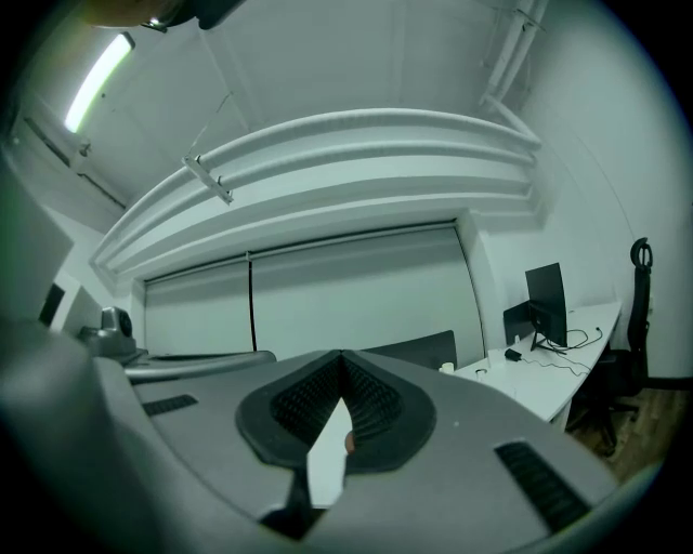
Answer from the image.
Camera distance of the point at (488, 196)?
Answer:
The camera sees the point at (488, 196) at a depth of 104.3 centimeters.
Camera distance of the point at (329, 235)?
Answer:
The camera sees the point at (329, 235) at a depth of 120.7 centimeters.
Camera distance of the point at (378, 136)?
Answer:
The camera sees the point at (378, 136) at a depth of 114.5 centimeters.
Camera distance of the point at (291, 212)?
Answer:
The camera sees the point at (291, 212) at a depth of 111.3 centimeters.
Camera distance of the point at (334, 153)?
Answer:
The camera sees the point at (334, 153) at a depth of 75.2 centimeters.
